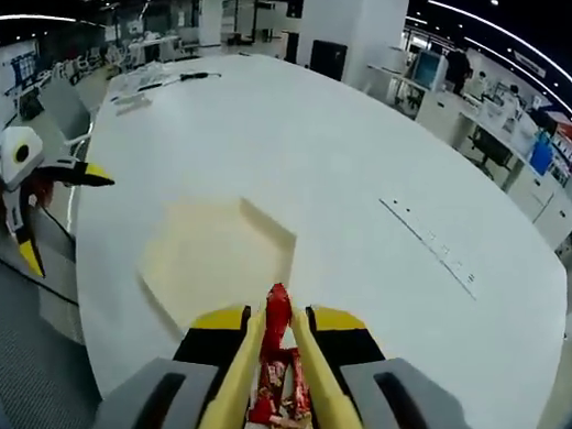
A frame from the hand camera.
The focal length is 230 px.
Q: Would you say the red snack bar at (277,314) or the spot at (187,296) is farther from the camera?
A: spot at (187,296)
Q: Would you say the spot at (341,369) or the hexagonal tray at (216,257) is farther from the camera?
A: hexagonal tray at (216,257)
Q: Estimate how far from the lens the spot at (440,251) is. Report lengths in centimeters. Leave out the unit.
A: 37.9
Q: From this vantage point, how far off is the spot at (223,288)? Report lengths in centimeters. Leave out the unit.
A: 28.9
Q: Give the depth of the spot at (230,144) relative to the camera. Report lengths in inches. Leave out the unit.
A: 21.0
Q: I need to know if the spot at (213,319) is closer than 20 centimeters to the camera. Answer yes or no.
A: Yes.
